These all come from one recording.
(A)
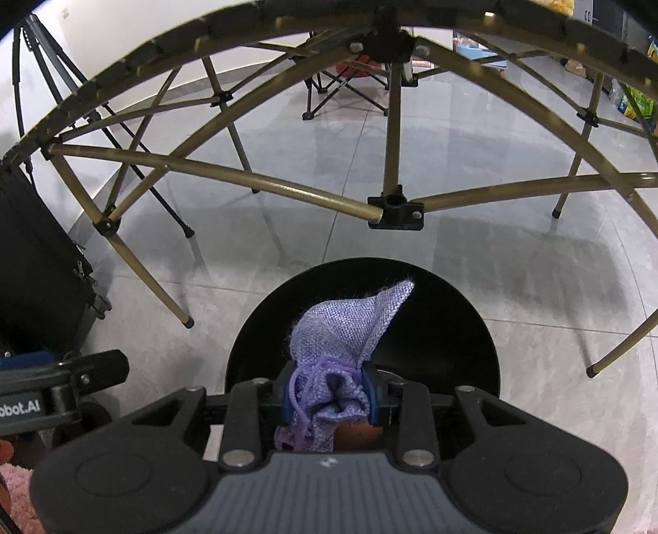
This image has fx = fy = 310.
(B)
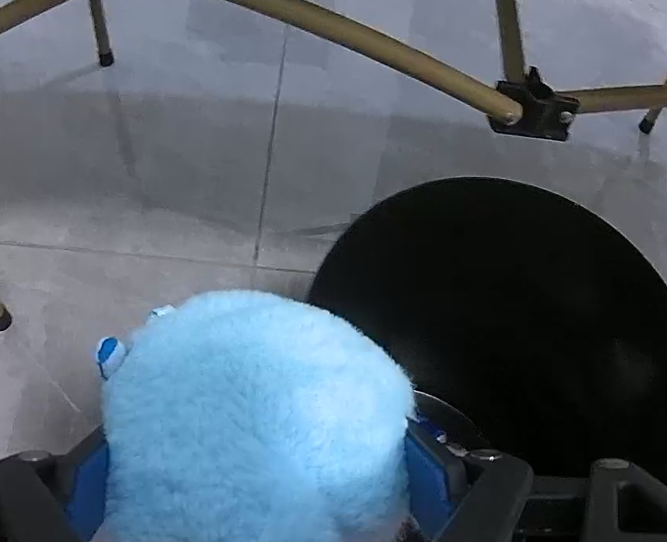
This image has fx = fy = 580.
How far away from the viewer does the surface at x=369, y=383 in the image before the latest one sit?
Approximately 10.9 centimetres
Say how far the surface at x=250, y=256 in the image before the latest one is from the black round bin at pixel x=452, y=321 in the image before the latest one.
Approximately 51.4 centimetres
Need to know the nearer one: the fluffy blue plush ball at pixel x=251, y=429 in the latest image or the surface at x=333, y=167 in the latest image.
The fluffy blue plush ball at pixel x=251, y=429 in the latest image
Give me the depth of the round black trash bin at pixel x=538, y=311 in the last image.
Approximately 37.1 centimetres
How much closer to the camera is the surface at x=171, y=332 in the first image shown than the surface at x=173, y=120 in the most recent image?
9.7 centimetres
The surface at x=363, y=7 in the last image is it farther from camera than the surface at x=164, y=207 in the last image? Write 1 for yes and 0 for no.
1
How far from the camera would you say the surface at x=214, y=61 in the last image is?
Approximately 75.8 centimetres
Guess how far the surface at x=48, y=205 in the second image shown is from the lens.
Approximately 59.8 centimetres
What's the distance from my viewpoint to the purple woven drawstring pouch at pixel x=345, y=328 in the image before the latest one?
Approximately 14.9 centimetres
